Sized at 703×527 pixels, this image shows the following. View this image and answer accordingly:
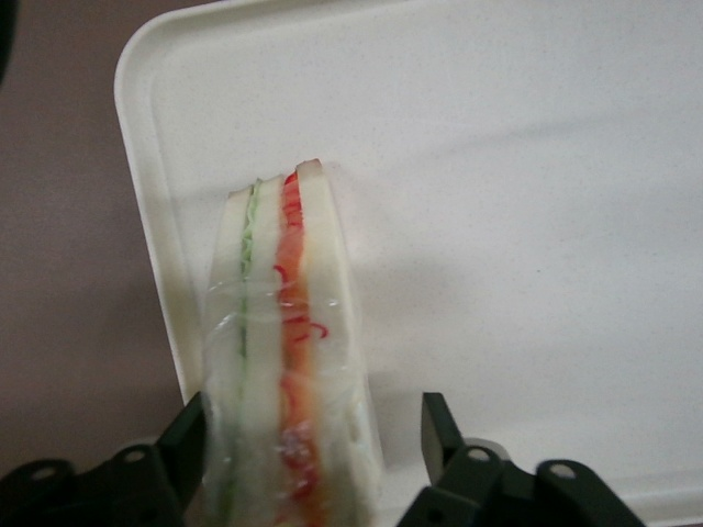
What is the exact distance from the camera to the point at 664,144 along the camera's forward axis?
18.8 centimetres

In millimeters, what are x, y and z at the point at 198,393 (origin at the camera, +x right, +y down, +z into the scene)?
(-54, 43, 146)

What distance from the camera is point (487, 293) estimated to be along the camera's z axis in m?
0.200

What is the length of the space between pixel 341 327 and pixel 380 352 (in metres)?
0.075

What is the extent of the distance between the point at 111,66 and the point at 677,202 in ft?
0.874

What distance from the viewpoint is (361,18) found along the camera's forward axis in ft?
0.611

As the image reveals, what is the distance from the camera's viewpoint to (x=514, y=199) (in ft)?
0.637

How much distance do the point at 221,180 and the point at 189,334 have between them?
2.99 inches

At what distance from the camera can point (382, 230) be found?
19.8cm

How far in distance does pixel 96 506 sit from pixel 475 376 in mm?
160

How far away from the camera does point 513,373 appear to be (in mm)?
205

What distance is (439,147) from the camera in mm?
192

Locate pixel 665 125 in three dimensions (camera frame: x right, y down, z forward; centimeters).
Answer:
(13.8, -6.4, 18.8)

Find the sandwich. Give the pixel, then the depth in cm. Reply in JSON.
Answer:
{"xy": [288, 351], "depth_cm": 13.2}

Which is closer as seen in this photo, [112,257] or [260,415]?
[260,415]

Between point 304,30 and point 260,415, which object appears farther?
point 304,30

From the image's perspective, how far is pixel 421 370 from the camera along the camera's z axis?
0.206 m
